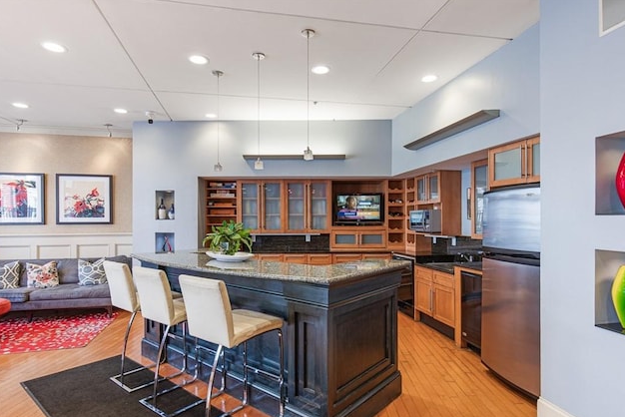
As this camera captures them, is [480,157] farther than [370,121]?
No

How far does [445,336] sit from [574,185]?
2691 mm

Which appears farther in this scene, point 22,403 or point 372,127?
point 372,127

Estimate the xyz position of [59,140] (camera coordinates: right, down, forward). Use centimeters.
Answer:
(-456, -123, 607)

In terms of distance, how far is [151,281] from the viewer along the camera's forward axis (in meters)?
2.64

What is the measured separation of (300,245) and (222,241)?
3.00m

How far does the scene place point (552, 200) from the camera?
7.48 ft

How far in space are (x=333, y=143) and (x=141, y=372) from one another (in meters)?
4.03

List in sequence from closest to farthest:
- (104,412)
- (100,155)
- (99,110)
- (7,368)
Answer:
(104,412) → (7,368) → (99,110) → (100,155)

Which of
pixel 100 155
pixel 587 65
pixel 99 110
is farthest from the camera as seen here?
pixel 100 155

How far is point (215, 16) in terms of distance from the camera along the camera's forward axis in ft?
8.71

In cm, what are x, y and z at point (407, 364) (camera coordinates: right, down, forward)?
(97, 159, 340)

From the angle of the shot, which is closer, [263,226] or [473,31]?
[473,31]

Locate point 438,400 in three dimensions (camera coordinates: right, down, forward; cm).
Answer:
(103, 156, 272)

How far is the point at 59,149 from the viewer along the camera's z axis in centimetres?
607

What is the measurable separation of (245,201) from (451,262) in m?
3.48

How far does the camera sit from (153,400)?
8.88ft

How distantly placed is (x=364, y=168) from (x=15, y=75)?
458cm

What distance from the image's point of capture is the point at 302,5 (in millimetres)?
2513

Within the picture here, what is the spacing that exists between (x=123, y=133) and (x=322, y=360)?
19.3 feet

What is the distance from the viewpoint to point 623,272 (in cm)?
191

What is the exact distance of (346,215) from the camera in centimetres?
590

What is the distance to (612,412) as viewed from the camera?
1.90m
